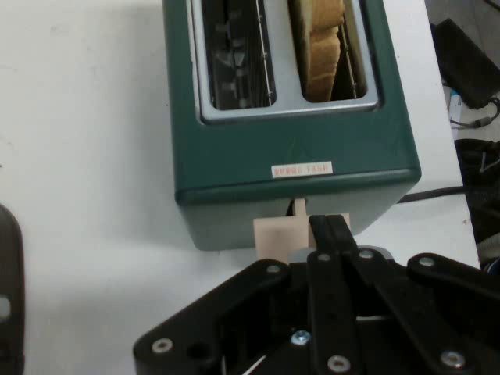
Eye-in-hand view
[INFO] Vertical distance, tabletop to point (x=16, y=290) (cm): 1.7
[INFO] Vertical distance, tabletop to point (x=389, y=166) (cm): 16.1
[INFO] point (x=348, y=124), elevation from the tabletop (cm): 16.1
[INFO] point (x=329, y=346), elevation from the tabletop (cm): 27.7
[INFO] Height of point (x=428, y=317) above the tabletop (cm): 26.9
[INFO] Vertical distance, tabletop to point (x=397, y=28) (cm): 0.0
